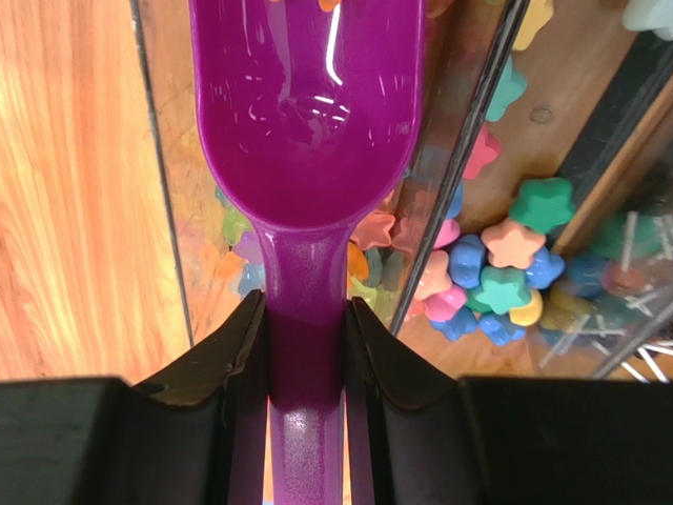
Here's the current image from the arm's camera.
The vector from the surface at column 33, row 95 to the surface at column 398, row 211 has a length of 0.161 m.
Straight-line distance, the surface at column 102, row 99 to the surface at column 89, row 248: 0.099 m.
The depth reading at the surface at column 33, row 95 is 0.181 m.
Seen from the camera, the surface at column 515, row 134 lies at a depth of 0.175 m.
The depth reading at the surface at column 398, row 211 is 0.197 m.
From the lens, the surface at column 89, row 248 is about 0.245 m away.
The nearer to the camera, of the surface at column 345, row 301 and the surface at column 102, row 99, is the surface at column 345, row 301.
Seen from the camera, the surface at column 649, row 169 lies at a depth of 0.176 m.
